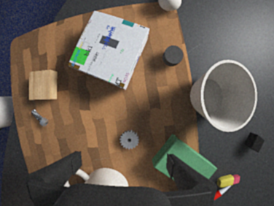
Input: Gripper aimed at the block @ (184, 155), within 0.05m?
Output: no
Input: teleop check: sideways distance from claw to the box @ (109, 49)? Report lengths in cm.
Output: left: 2.2cm
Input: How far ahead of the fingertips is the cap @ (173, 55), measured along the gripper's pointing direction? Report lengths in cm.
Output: 8.3cm
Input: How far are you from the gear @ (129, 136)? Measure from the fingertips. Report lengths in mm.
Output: 94mm
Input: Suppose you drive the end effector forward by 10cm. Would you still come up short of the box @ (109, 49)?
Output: no
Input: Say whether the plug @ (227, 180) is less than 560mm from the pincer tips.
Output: yes
